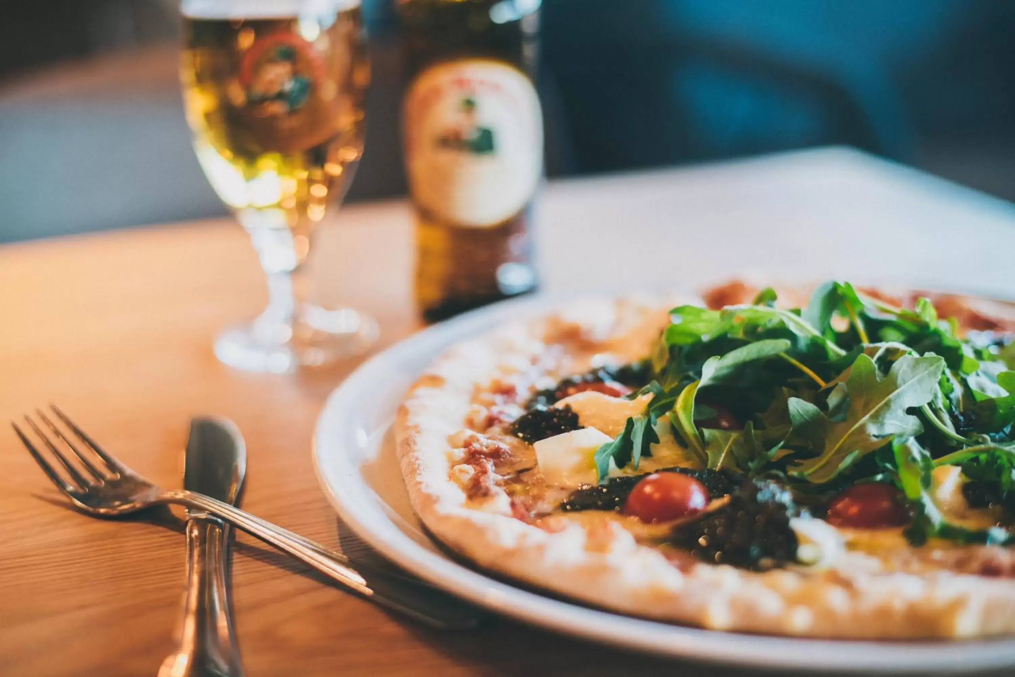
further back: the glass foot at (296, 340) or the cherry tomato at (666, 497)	The glass foot
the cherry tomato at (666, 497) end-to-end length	2.7 cm
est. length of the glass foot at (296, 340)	7.7 cm
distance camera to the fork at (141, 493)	48.5 cm
